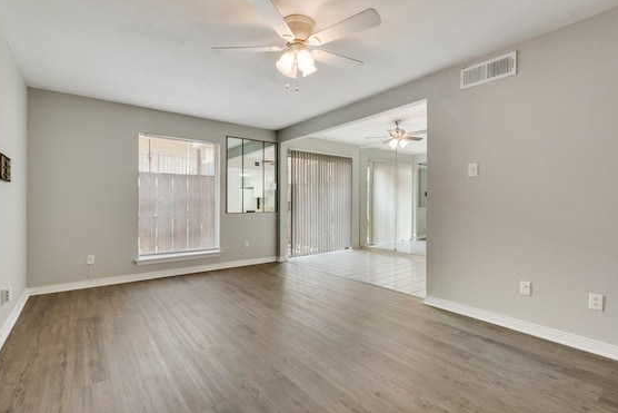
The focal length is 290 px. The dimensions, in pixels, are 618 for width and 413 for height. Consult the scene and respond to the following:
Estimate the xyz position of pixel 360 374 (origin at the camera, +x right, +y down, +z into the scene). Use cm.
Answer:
(34, 113, 205)

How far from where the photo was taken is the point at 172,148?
472 cm

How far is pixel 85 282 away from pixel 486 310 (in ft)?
15.9

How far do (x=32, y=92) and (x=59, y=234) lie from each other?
5.97 feet

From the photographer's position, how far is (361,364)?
7.13 ft

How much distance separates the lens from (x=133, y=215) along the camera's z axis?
4.25 m

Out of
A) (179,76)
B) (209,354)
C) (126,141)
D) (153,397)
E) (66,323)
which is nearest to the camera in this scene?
(153,397)

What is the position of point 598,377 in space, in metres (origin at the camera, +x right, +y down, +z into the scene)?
(1.90, 1.12, 2.10)

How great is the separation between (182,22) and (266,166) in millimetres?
3591

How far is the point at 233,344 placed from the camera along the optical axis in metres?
2.40

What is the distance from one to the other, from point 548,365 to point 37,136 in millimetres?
5661

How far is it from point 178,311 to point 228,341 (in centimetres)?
97

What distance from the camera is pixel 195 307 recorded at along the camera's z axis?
3199mm

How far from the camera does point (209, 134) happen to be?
497 centimetres

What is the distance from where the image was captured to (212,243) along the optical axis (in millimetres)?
5180

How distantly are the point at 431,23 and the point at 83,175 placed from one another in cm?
444

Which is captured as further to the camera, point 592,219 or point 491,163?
point 491,163

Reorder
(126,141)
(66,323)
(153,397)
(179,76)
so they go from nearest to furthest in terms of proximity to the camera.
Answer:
(153,397) → (66,323) → (179,76) → (126,141)

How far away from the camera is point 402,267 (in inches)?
213

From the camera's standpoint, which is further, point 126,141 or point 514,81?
point 126,141

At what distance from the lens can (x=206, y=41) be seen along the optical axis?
2.53 meters

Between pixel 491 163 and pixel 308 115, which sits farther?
pixel 308 115

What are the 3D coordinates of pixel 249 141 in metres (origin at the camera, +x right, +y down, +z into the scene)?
(-1.16, -1.24, 5.52)
